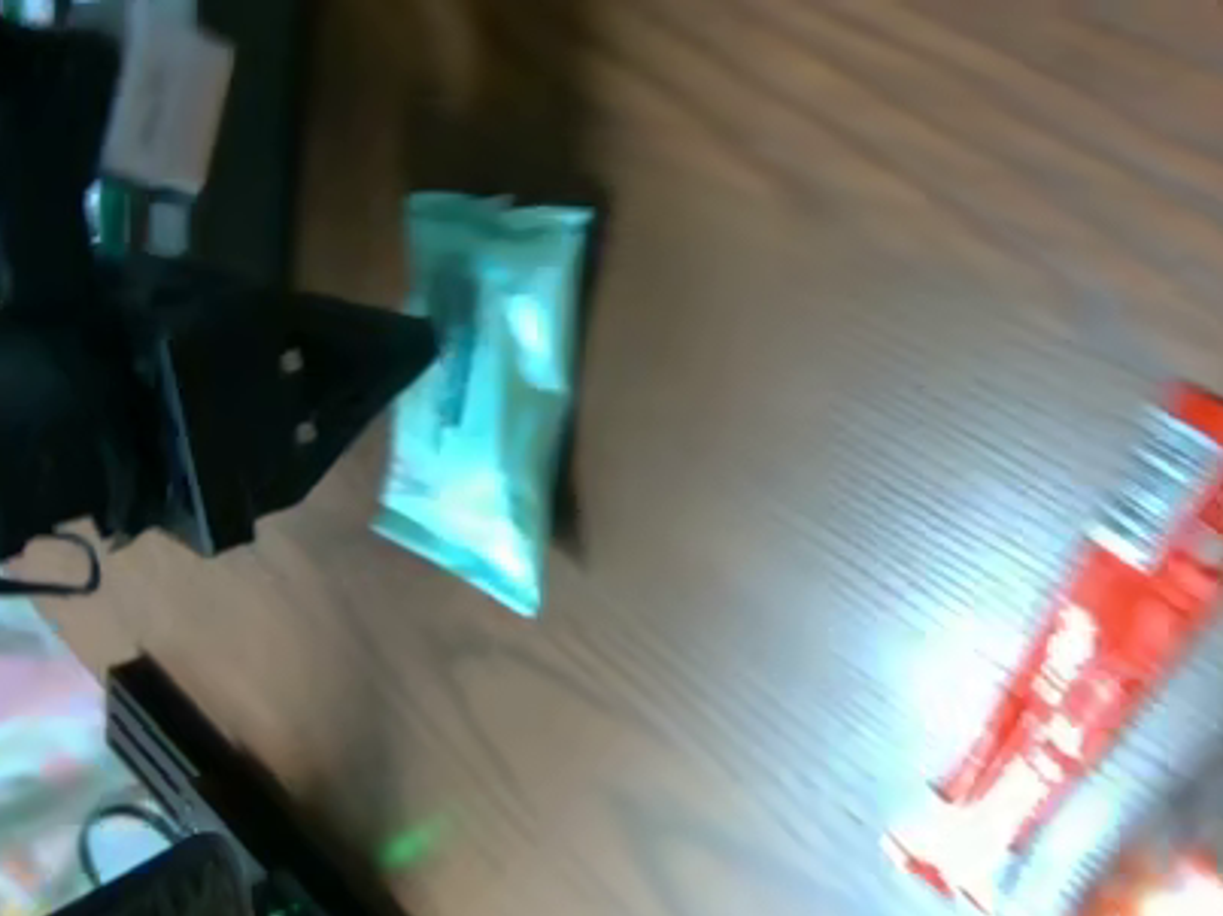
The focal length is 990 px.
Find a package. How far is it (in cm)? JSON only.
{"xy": [493, 253], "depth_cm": 31.7}
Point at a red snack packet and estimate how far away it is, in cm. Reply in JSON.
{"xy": [1221, 483], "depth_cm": 21.8}
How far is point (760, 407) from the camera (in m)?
0.286
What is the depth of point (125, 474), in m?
0.247
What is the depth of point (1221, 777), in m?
0.232
